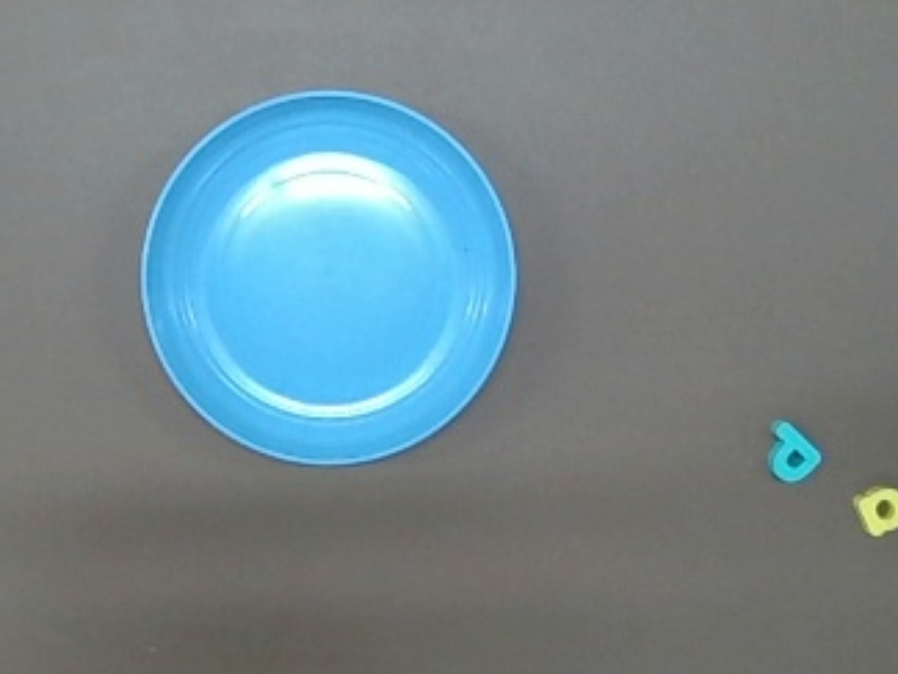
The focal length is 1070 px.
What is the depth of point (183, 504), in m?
0.601
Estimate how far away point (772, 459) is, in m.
0.592
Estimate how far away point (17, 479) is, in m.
0.601
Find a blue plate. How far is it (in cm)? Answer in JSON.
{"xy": [327, 261], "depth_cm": 58.1}
